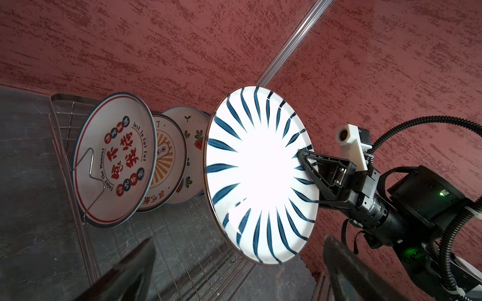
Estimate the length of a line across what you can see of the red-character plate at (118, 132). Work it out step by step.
Actual span: about 19.6 cm
Edges: (108, 226), (120, 93)
Span in the image = sqrt((120 - 108)^2 + (226 - 93)^2) = 134 px
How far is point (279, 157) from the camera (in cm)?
24.1
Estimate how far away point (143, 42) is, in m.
0.44
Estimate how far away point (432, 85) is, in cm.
50.9
